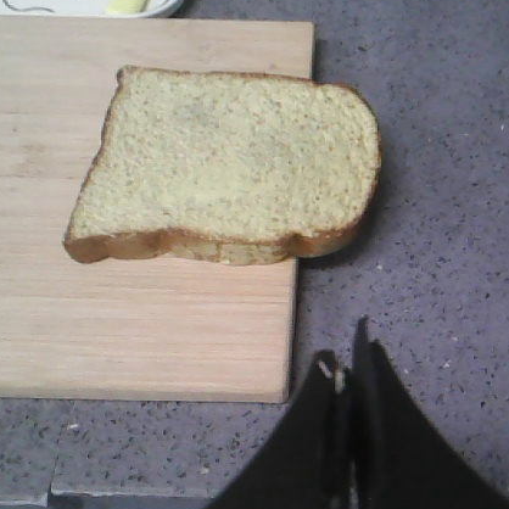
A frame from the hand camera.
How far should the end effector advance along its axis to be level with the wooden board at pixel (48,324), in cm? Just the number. 13.6
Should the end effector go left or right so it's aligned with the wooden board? left
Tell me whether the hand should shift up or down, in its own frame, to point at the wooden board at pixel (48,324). down
